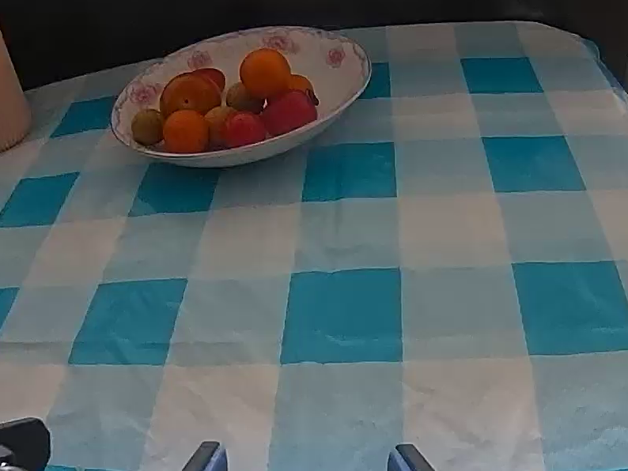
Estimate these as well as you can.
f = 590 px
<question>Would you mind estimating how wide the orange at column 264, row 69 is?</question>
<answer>3.2 cm.</answer>
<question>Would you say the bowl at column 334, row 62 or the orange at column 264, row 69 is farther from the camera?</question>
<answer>The bowl.</answer>
